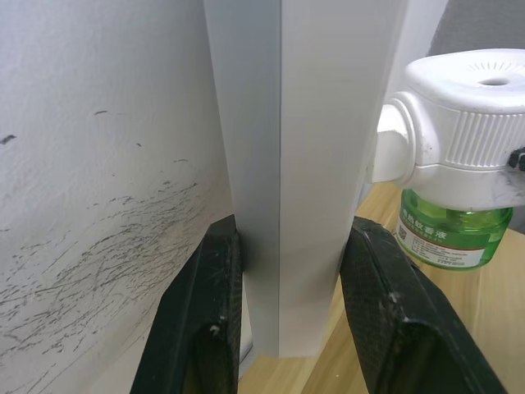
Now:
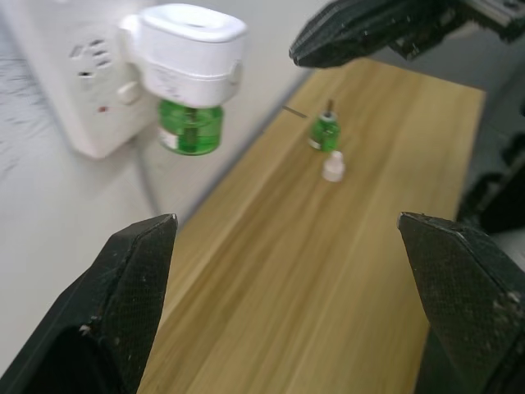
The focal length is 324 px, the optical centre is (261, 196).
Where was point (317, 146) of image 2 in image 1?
hidden
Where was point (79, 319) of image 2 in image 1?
on the gripper
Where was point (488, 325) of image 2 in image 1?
on the gripper
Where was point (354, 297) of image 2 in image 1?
out of view
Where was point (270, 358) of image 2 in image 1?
out of view
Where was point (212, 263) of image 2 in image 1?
out of view
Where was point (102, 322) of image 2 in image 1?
on the gripper
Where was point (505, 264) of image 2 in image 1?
on the gripper
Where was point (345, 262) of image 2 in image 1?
out of view
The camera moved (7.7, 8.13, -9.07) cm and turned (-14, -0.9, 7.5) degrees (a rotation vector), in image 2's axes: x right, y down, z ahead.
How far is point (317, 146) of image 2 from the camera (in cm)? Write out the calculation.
Same point in image 1: hidden, so can't triangulate
Depth by eye ≈ 49.4 cm
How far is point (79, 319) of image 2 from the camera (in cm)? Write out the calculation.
Same point in image 1: it moves with the camera, so can't triangulate
Depth by eye ≈ 5.7 cm
